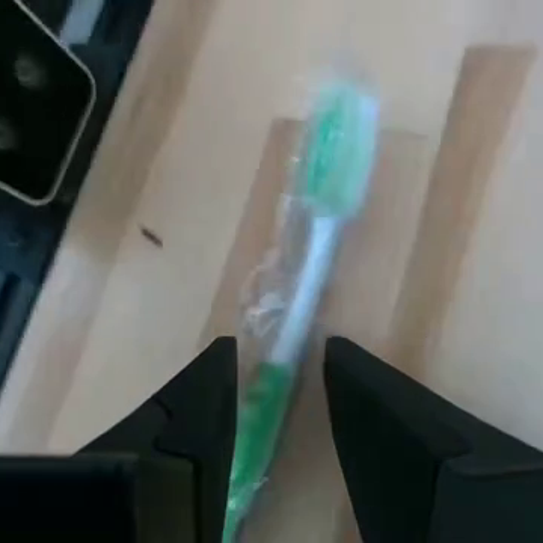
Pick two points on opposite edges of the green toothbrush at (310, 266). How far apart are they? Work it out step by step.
True span ≈ 10.1 cm
Endpoints: (259, 486), (354, 84)
Span in pixels = √((354 - 259)² + (486 - 84)²) = 413 px
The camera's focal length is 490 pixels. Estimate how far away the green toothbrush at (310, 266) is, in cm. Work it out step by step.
Distance = focal length · true span / span in pixels = 490 · 10.1 / 413 = 12.0 cm
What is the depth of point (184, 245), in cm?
13.1
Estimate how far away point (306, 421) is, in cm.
10.9
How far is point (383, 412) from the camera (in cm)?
7.1
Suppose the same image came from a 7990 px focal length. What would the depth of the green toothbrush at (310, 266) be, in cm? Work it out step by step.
Distance = focal length · true span / span in pixels = 7990 · 10.1 / 413 = 195.4 cm
